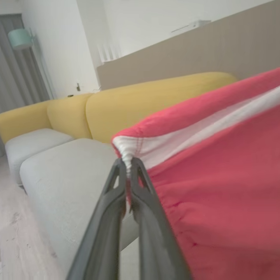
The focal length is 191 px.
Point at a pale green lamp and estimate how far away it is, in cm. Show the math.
Position in the image: (19, 38)
Opposite edges: (9, 41), (32, 36)
Size in the image = √((32 − 9)² + (41 − 36)²) = 24 px
True size ≈ 30.8 cm
Depth = focal length × true size ÷ size in the image = 191 × 30.8 ÷ 24 = 245.1 cm
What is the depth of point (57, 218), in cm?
65.8
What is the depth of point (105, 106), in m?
1.294
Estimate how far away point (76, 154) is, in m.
1.154
